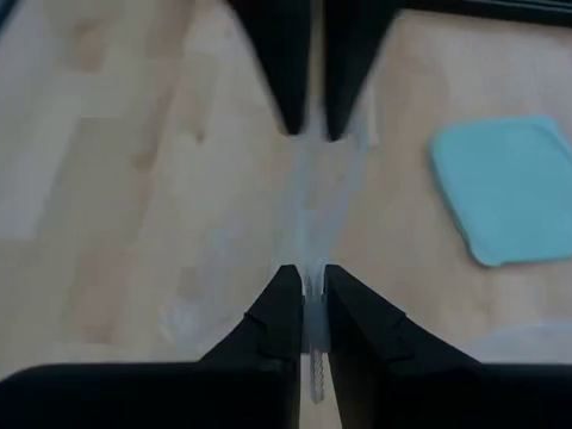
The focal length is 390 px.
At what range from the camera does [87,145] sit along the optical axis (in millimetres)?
362

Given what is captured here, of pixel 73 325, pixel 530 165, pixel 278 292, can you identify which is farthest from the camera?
pixel 530 165

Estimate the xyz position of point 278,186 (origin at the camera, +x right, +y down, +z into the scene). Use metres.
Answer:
(-0.008, -0.026, 0.362)

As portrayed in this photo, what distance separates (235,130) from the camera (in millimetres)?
387

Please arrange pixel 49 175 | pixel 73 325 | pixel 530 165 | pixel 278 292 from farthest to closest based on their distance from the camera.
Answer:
pixel 530 165
pixel 49 175
pixel 73 325
pixel 278 292

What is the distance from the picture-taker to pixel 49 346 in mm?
280

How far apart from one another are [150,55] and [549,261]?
452 mm

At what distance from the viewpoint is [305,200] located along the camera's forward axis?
35.7 cm

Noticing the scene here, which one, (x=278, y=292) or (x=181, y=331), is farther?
(x=181, y=331)

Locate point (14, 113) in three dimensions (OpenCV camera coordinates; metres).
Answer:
(-0.268, -0.099, 0.371)

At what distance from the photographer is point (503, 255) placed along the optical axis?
344 mm

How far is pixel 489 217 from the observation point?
362 mm

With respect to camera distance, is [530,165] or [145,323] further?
[530,165]

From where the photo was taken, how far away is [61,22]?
1.429 feet

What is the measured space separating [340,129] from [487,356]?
252 millimetres

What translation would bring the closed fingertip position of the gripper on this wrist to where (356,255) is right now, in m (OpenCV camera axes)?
(0.054, 0.017, 0.228)

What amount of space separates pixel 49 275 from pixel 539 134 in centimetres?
49.2

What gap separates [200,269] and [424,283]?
7.46 inches

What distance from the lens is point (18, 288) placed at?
11.65 inches

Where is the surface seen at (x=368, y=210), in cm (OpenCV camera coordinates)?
(7.6, -0.4, 35.9)

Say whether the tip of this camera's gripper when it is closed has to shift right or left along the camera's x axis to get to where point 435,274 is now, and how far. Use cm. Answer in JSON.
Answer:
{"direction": "right", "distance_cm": 12.1}

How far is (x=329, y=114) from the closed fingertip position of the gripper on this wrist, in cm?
7.1

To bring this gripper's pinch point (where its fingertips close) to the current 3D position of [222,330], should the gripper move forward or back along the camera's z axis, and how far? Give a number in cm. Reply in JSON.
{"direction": "forward", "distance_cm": 18.8}

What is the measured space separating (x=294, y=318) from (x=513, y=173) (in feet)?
1.28

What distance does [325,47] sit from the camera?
13.6 centimetres

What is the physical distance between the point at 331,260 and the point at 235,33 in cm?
29.5
